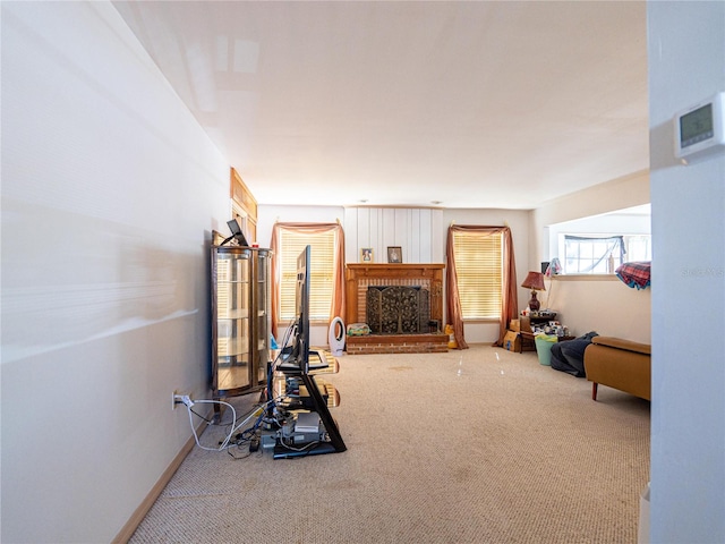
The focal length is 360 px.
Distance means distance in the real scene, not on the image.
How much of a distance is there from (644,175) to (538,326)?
2.48 m

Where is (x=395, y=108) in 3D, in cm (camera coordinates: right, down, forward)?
(23, -112, 250)

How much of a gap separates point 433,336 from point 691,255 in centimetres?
517

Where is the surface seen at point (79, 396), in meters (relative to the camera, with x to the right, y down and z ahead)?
(-1.02, 0.45, 1.31)

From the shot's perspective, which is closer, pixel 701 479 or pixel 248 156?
pixel 701 479

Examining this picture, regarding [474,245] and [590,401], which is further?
[474,245]

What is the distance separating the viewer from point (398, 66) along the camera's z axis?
1.99 meters

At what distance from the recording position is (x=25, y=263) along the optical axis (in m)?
1.08

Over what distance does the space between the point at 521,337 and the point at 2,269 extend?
5990 mm

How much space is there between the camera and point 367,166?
384 centimetres

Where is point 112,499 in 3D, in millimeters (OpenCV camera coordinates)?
(-1035, 941, 1509)

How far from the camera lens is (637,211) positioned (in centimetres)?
496

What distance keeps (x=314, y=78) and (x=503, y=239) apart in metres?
5.08

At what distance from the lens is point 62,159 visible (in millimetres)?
1243

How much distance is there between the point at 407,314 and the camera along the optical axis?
5938 millimetres

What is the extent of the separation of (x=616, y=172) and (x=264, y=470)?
14.8 feet

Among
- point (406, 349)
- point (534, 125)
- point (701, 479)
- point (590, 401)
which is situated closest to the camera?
point (701, 479)

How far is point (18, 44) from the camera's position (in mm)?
1071

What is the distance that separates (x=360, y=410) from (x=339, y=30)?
277 cm

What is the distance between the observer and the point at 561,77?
2.10 metres

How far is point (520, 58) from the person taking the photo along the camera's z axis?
6.28 feet

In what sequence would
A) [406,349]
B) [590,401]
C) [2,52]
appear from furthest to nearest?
[406,349]
[590,401]
[2,52]

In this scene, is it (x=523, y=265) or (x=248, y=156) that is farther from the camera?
(x=523, y=265)
